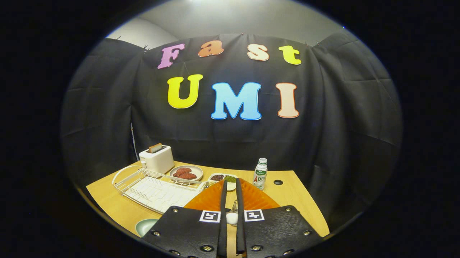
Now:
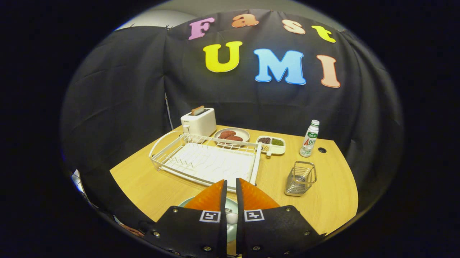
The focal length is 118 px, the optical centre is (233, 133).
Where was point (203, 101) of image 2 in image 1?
[163, 137]
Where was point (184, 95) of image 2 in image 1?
[147, 128]
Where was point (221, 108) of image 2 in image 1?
[180, 145]
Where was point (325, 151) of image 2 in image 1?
[281, 183]
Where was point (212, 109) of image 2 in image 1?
[168, 147]
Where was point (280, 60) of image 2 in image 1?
[236, 95]
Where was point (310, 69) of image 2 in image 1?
[267, 101]
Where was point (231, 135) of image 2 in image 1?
[186, 172]
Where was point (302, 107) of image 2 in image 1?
[258, 141]
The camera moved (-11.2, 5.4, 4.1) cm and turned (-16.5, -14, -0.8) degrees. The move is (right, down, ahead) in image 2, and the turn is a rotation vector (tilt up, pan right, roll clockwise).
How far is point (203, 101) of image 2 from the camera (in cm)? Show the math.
In image 1: (163, 137)
Lens distortion: too large to triangulate
Estimated depth ≈ 89.2 cm
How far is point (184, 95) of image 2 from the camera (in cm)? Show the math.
In image 1: (147, 128)
Lens distortion: too large to triangulate
Estimated depth ≈ 90.1 cm
